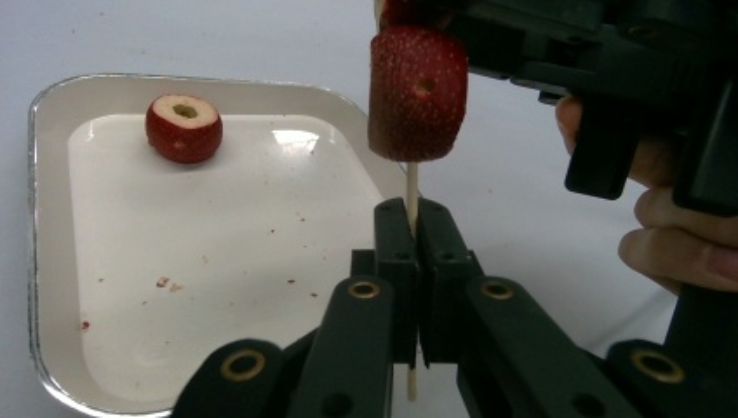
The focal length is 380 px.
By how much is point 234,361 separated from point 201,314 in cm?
8.5

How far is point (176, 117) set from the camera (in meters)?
0.159

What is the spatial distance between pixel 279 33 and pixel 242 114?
120 millimetres

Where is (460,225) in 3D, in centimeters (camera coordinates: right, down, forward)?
(5.2, 0.9, 21.8)

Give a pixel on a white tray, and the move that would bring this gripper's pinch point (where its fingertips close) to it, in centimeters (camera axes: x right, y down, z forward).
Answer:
(53, 96), offset (-13.6, -5.3, 3.6)

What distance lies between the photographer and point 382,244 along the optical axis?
79mm

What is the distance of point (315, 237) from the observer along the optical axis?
0.556ft

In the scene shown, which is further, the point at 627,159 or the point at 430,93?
the point at 627,159

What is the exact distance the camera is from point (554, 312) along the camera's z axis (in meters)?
0.199

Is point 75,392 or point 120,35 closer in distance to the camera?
point 75,392

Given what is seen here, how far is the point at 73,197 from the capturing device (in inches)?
5.54

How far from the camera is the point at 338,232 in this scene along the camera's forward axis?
17.6cm

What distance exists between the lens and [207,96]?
193 millimetres

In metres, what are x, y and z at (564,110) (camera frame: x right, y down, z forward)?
(0.063, -0.032, 0.122)

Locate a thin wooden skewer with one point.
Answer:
[413,187]

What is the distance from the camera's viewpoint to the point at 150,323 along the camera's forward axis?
122 millimetres

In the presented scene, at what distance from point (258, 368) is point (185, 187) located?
0.423ft

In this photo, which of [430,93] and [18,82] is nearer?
[430,93]

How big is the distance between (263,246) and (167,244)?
35 millimetres
